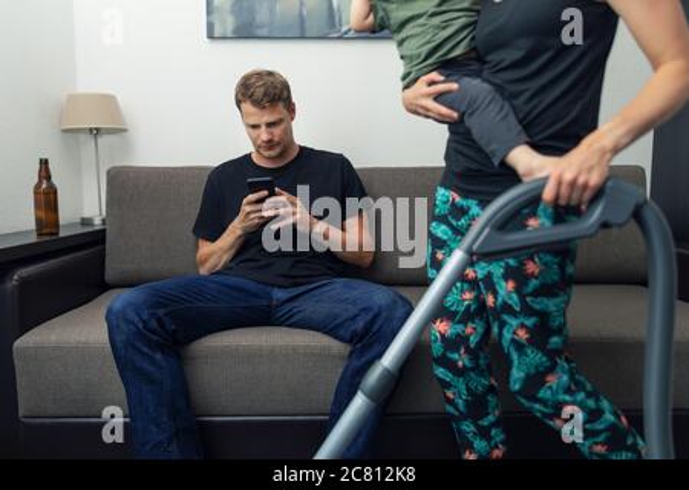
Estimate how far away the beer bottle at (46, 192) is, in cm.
176.3
